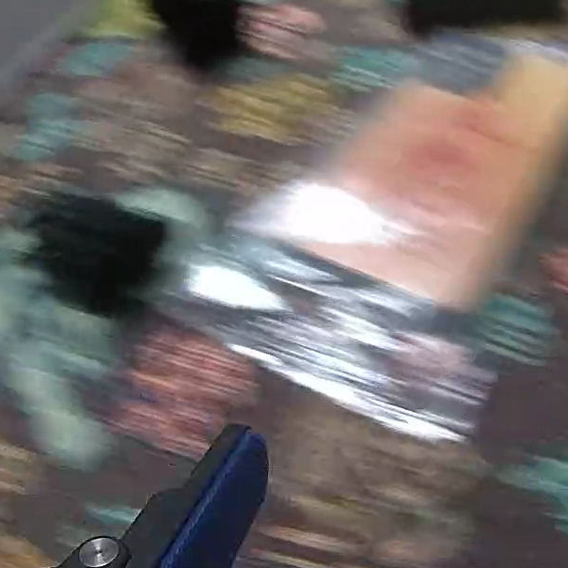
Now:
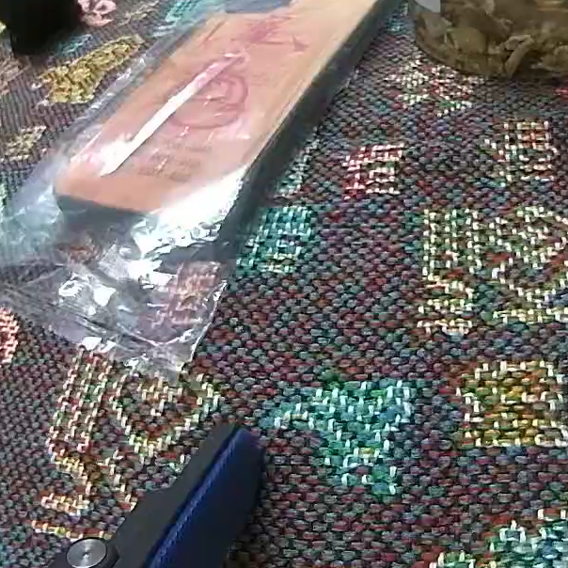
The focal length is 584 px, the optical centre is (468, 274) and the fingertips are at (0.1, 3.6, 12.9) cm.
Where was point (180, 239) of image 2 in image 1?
[425, 313]
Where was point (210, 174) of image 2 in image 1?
[453, 259]
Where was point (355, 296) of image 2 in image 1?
out of view
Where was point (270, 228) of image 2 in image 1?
[504, 318]
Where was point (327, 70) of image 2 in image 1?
[545, 174]
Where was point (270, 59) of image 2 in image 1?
[492, 153]
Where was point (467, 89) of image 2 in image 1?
out of view
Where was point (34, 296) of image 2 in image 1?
[252, 336]
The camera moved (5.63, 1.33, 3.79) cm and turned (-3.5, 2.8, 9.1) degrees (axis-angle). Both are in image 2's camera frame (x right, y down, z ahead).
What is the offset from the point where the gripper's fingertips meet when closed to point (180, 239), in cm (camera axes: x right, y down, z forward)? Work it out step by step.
In image 1: (425, 313)
Lens distortion: too large to triangulate
Depth ≈ 14.6 cm
Right of the camera ≈ -7.9 cm
Down from the camera ≈ -1.0 cm
From the fingertips = (right, down, depth) - fingertips = (-7.9, -1.0, 14.6) - (0.1, 3.6, 12.9) = (-8.0, -4.6, 1.7) cm
Would closing now pinch that exact spot? no
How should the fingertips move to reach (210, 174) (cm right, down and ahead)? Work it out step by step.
In image 1: (453, 259)
Lens distortion: too large to triangulate
Depth ≈ 15.2 cm
Right of the camera ≈ -7.3 cm
Down from the camera ≈ -2.8 cm
From the fingertips = (right, down, depth) - fingertips = (-7.3, -2.8, 15.2) - (0.1, 3.6, 12.9) = (-7.4, -6.4, 2.3) cm
Would closing now pinch that exact spot? no
